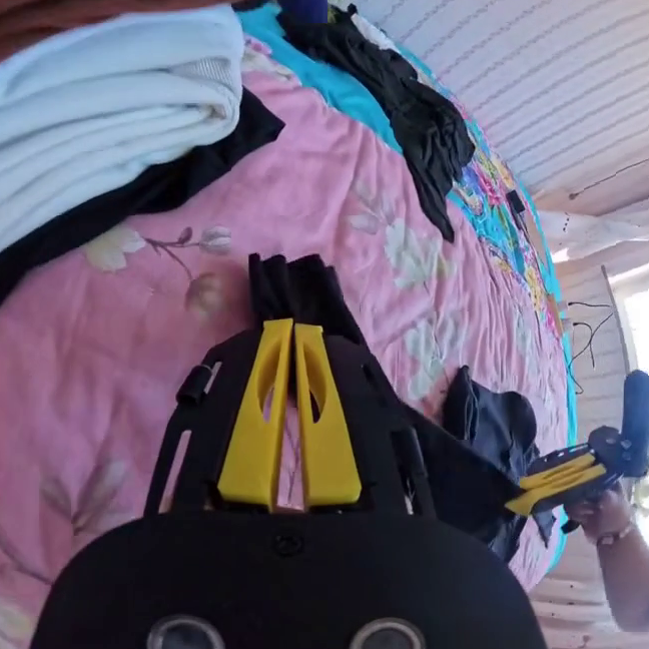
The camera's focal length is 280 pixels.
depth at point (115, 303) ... 0.184 m
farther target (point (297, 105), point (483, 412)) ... point (483, 412)
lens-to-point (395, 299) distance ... 0.362 m
